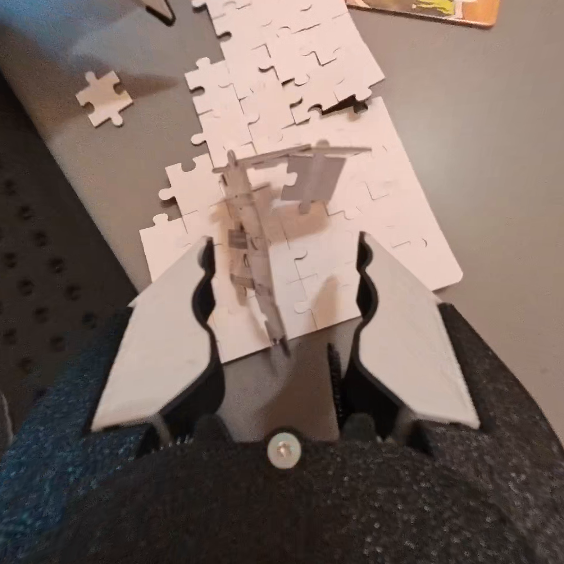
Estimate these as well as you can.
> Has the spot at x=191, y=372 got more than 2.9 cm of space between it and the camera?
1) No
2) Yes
2)
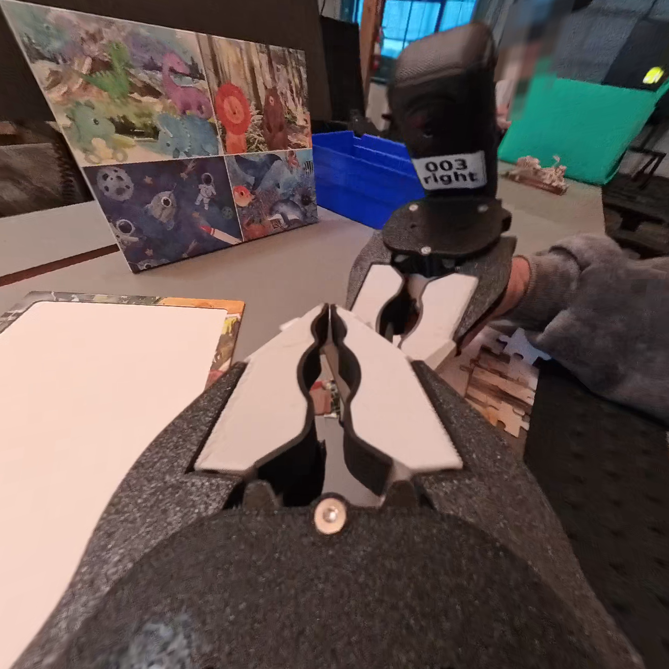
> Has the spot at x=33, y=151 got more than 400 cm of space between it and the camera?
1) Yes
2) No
2)
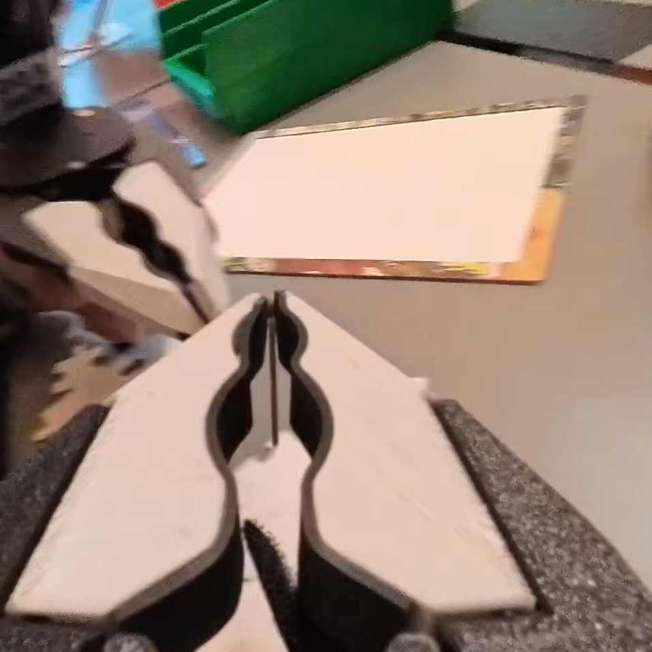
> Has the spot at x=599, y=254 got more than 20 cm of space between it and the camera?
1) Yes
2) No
1)
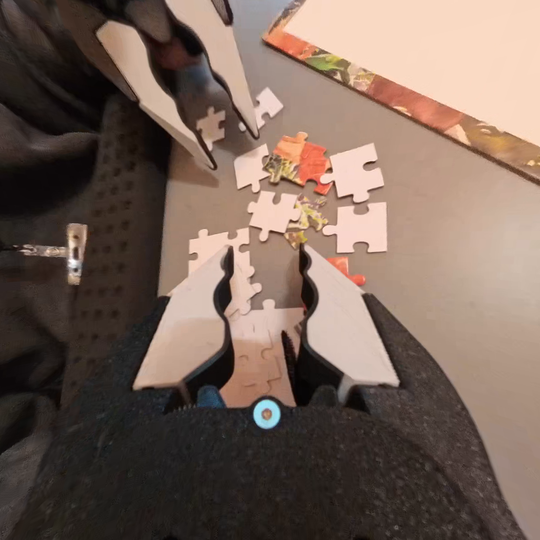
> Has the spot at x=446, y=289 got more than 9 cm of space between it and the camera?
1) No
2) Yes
2)
